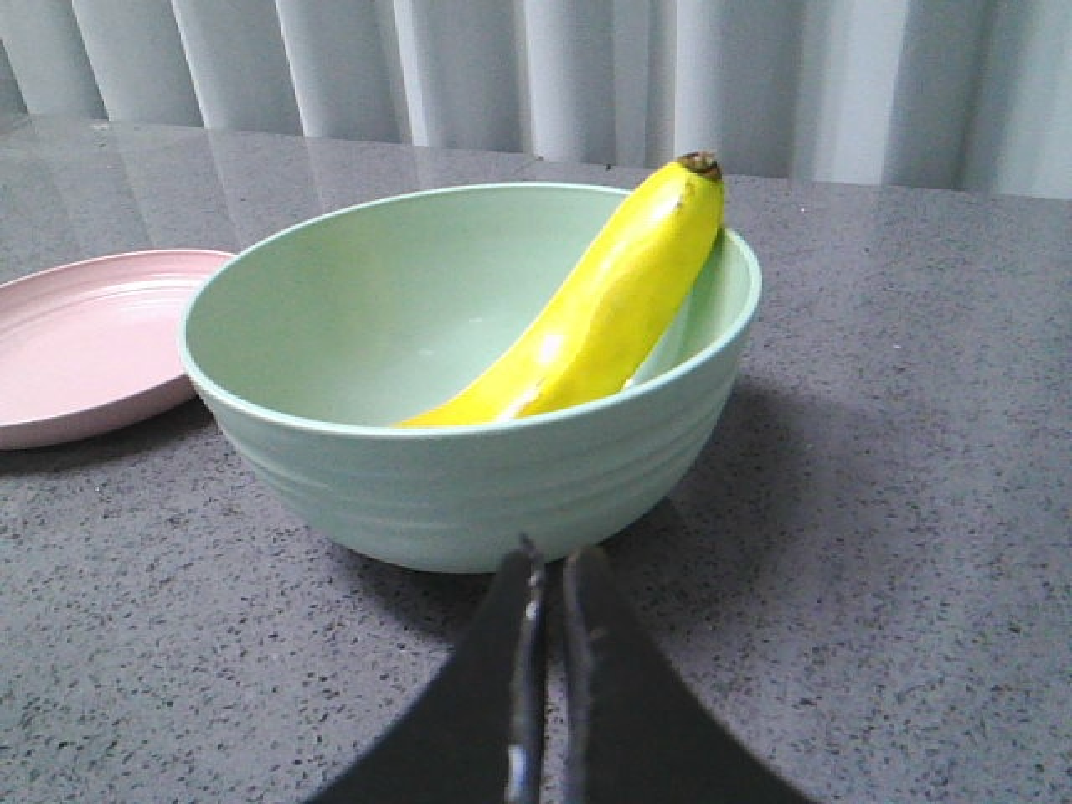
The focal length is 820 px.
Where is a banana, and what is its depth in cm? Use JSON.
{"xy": [630, 280], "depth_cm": 29.3}
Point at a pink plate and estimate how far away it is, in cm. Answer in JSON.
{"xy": [91, 367], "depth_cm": 44.1}
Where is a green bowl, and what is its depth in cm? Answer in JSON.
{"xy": [347, 322], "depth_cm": 35.7}
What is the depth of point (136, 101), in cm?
95.1
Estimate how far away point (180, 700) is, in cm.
25.4
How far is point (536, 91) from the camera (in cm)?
71.0
